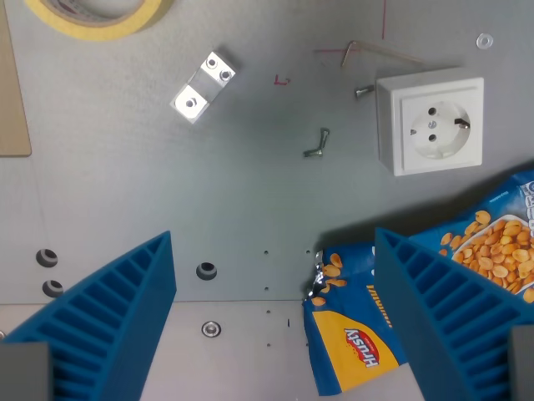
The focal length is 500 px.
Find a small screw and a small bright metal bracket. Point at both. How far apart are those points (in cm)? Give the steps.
Small screw: at (324, 139), depth ≈ 39.1 cm
Small bright metal bracket: at (204, 86), depth ≈ 35.6 cm
Offset in the image plane ≈ 9.4 cm
Depth offset = 39.1 − 35.6 = 3.5 cm
Straight-line distance = √(offset in the image plane² + depth offset²) = √(9.4² + 3.5²) = 10.0 cm
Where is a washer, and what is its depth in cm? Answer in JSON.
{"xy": [485, 38], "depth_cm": 36.7}
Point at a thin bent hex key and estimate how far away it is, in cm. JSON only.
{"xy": [395, 54], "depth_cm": 37.0}
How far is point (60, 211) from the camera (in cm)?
41.8
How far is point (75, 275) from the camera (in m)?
0.44
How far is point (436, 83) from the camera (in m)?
0.34
